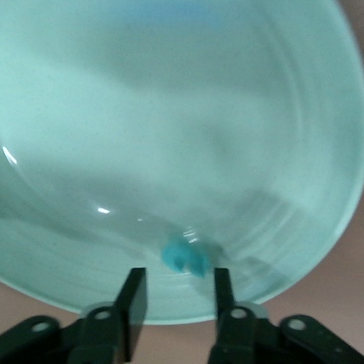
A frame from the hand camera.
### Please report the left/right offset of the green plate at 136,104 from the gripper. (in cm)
Left: 1.6cm

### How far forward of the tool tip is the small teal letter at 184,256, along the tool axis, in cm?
0.7cm

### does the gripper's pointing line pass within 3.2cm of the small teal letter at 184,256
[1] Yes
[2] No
1

